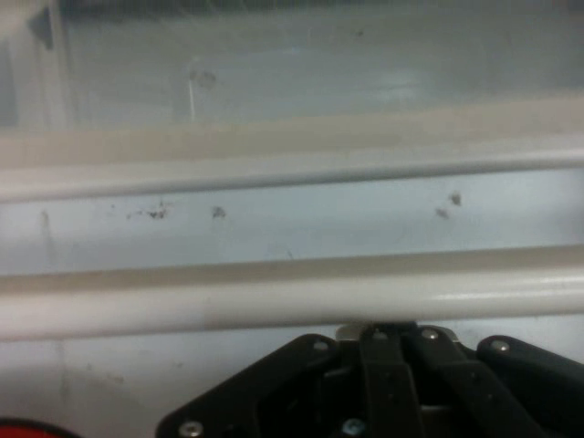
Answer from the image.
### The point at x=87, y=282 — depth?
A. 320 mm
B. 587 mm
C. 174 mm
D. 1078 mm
C

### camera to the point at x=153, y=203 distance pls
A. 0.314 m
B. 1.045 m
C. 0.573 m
A

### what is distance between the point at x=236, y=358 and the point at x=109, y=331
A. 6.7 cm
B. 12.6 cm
B

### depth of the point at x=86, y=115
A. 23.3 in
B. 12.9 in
B

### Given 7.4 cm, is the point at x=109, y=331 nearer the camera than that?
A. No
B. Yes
A

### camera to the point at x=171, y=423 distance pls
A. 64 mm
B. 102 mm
B

